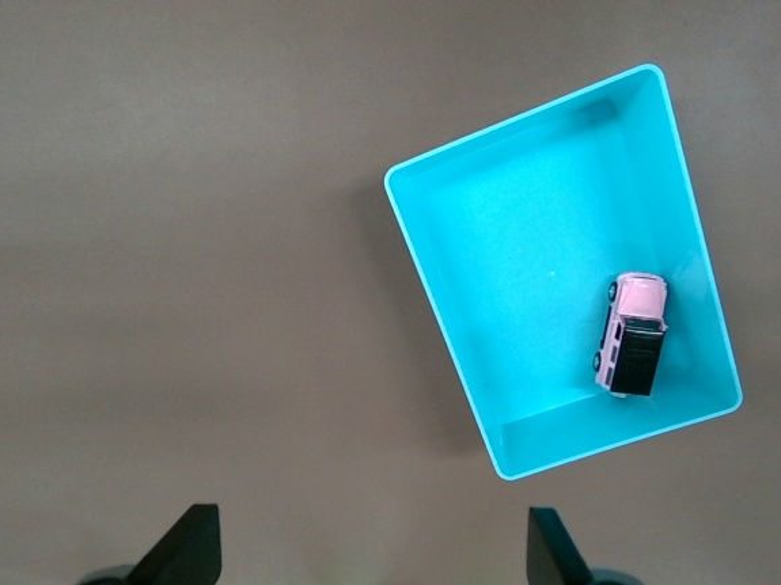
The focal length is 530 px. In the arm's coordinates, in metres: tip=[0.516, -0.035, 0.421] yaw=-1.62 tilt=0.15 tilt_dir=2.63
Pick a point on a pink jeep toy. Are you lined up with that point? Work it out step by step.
Pink jeep toy: at (625, 360)
Where the gripper would land: (425, 285)
Error right in the image ≈ 0.203 m
Error up in the image ≈ -0.068 m
Image right, in the arm's axes = (cos(yaw), sin(yaw)) = (cos(-1.62), sin(-1.62)) = (-0.049, -0.999)
Image up, in the arm's axes = (-sin(yaw), cos(yaw)) = (0.999, -0.049)
Move = error right × image right + error up × image up = 0.203 × (-0.049, -0.999) + (-0.068) × (0.999, -0.049) = (-0.078, -0.199) m
Goal = tip + move = (0.516, -0.035) + (-0.078, -0.199) = (0.438, -0.234) m
Distance to move = √((-0.078)² + (-0.199)²) = 0.214 m
Lined up (within 0.02 m)? 0.214 ≥ 0.02, so no
